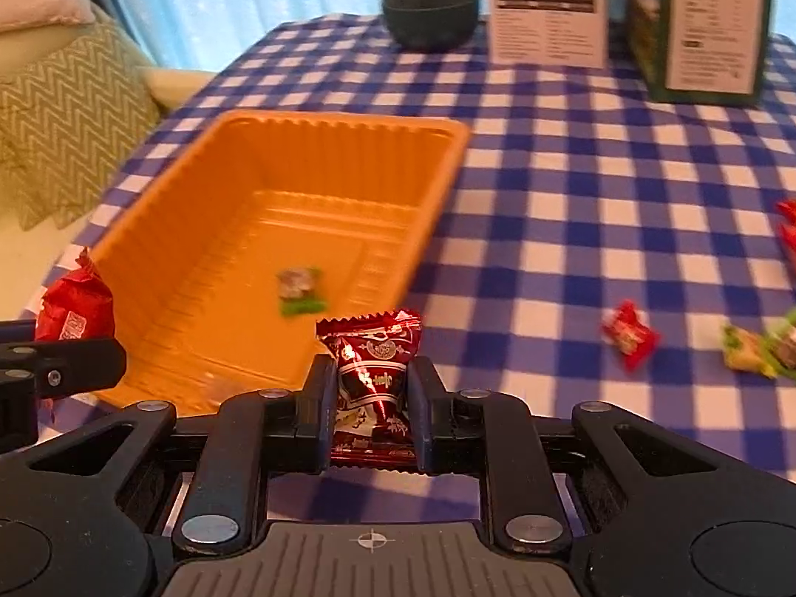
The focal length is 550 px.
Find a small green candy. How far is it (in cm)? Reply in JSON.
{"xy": [299, 292], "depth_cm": 35.6}
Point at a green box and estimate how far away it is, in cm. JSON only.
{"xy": [706, 0], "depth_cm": 40.8}
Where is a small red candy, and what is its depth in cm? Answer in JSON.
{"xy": [630, 336], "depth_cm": 28.3}
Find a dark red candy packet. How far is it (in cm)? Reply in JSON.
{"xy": [373, 377], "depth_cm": 13.7}
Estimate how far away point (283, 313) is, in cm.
36.0
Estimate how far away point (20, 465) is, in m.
0.062
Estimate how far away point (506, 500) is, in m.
0.063
